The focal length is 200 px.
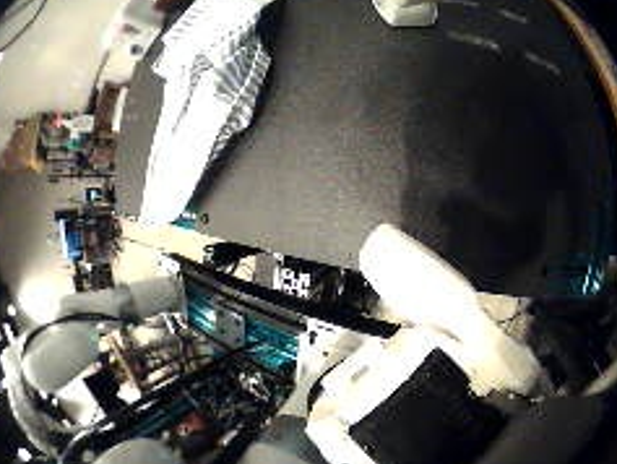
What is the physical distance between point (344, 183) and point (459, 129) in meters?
0.105

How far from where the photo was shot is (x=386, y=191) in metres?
0.152

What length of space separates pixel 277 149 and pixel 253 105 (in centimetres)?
5.6

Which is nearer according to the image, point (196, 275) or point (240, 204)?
point (240, 204)

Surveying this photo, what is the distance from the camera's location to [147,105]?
1.147 feet

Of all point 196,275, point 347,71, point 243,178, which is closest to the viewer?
point 347,71

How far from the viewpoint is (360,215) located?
0.163 metres

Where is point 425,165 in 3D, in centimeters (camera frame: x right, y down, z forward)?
(9.1, -5.0, 13.6)

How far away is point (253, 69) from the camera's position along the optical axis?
158mm

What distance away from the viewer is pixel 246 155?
21.1 centimetres

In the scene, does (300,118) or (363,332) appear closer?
(300,118)

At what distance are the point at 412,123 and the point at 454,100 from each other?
0.140 feet

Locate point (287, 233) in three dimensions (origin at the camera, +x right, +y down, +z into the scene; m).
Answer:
(-0.021, 0.001, 0.196)

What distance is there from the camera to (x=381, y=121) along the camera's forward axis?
0.478 ft

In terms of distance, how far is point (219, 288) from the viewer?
36.4 cm

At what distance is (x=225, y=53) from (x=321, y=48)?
99mm

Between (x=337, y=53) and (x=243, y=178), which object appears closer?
(x=337, y=53)

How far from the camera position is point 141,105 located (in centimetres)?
36.8

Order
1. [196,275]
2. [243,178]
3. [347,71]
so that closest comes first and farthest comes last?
[347,71] → [243,178] → [196,275]

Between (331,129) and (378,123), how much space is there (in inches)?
1.64

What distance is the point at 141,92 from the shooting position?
14.78 inches

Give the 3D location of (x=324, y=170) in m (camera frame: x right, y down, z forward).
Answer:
(0.014, -0.055, 0.173)

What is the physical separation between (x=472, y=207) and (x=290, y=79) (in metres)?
0.208
